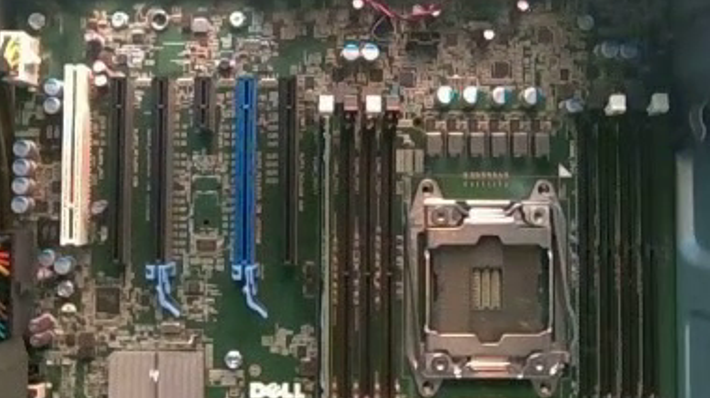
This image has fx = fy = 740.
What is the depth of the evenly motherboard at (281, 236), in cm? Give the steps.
Real size ≈ 30.6 cm
Edges: (40, 241), (672, 230)
Apparent size = √((672 - 40)² + (241 - 230)²) = 632 px
Distance from the camera = focal length · real size / apparent size = 740 · 30.6 / 632 = 35.8 cm
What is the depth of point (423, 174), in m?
0.36
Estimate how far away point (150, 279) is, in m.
0.34
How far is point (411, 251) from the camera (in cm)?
35.1
